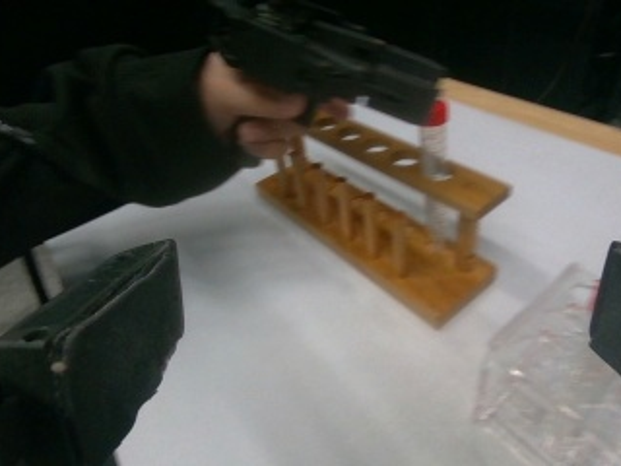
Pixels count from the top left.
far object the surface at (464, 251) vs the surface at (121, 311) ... the surface at (464, 251)
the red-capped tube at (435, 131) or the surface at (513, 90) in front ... the red-capped tube at (435, 131)
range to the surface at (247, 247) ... 0.385 m
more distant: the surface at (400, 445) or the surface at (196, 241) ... the surface at (196, 241)
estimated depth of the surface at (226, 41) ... 0.233 m
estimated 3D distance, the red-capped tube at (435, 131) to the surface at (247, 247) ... 0.200 m
